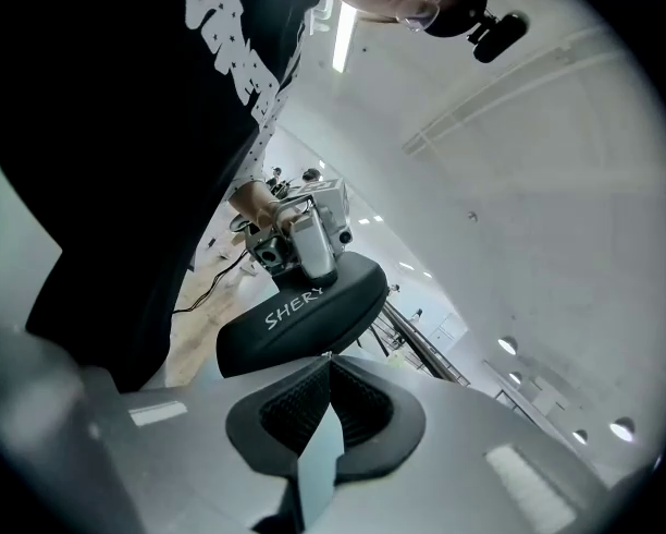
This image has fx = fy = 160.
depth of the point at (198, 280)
The estimated depth of the point at (198, 280) from the camera is 1.46m.
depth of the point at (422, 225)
The estimated depth of the point at (422, 225) from the camera is 3.27m.
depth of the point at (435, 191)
The estimated depth of the point at (435, 191) from the camera is 2.99m.
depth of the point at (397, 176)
The estimated depth of the point at (397, 176) from the camera is 3.00m.
